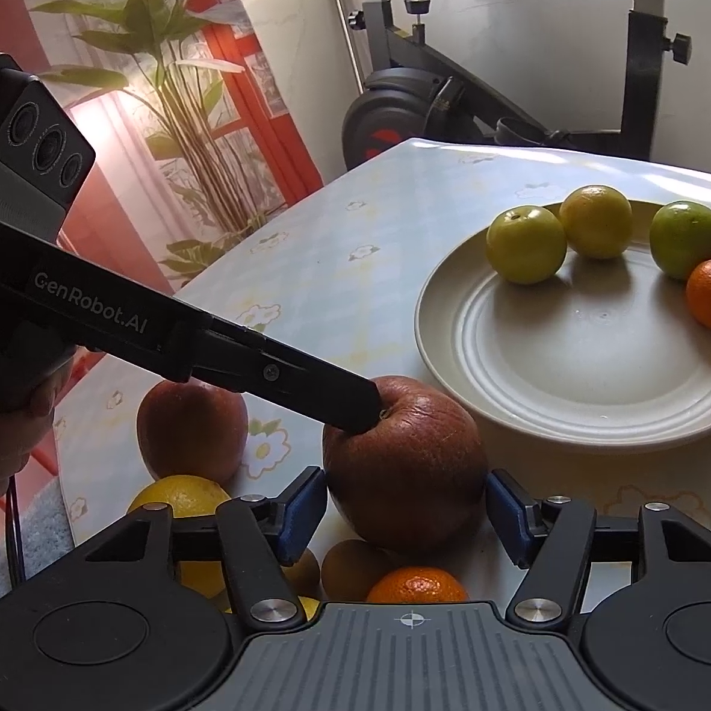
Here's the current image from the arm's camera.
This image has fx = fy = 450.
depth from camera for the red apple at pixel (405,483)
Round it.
roughly 13 cm
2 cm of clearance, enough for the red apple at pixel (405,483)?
no
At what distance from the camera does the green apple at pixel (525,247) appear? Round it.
roughly 24 cm
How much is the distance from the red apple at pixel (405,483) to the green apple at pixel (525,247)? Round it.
roughly 17 cm
